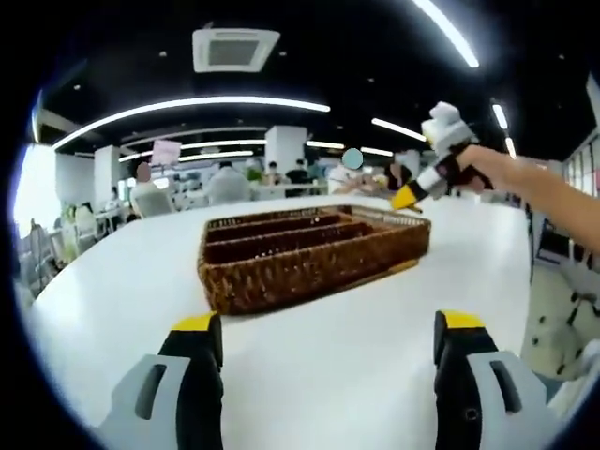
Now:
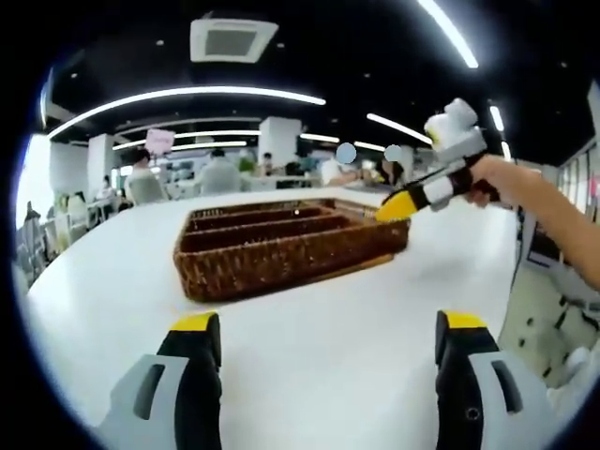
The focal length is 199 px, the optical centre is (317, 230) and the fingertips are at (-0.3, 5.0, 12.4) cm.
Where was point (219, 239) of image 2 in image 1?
[243, 249]
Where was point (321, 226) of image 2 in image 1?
[344, 233]
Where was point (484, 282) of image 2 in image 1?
[502, 283]
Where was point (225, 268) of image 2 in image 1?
[255, 279]
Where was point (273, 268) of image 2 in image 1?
[304, 278]
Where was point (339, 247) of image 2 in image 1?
[368, 254]
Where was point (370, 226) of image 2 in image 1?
[396, 231]
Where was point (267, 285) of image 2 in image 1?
[297, 296]
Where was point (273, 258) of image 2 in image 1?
[304, 267]
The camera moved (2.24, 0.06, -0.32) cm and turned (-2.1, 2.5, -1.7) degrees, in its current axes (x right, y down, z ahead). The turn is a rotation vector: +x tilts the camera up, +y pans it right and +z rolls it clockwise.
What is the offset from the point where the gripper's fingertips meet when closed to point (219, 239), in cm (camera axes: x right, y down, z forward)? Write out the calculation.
Match in image 1: (243, 249)
Lens distortion: too large to triangulate
Estimated depth ≈ 23.4 cm
Right of the camera ≈ -12.5 cm
Down from the camera ≈ 1.1 cm
From the fingertips = (right, down, depth) − fingertips = (-12.5, 1.1, 23.4) − (-0.3, 5.0, 12.4) = (-12.2, -3.9, 11.0) cm
Between the fingers? no
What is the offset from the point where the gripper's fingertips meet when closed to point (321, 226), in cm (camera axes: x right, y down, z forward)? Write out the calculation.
Match in image 1: (344, 233)
Lens distortion: small
Without the rotation = (344, 233) rotated by (2.1, -2.5, 1.7) degrees = (335, 226)
Disparity in x = 335 − 321 = 14 px
Pixels from centre = 335 − 317 = 18 px
Depth = (focal length × move right − pixels from centre × move ahead) / disparity = (199 × 2.24 − 18 × (-0.32)) / 14 = (445.76 − (-5.76)) / 14 = 451.52 / 14 = 32.3 cm
Right of the camera = (x − centre x) × depth / focal length = (321 − 317) × 32.3 / 199 = 0.6 cm
Down from the camera = (y − centre y) × depth / focal length = (226 − 230) × 32.3 / 199 = -0.6 cm
From the fingertips = (right, down, depth) − fingertips = (0.6, -0.6, 32.3) − (-0.3, 5.0, 12.4) = (0.9, -5.6, 19.9) cm
Between the fingers? no
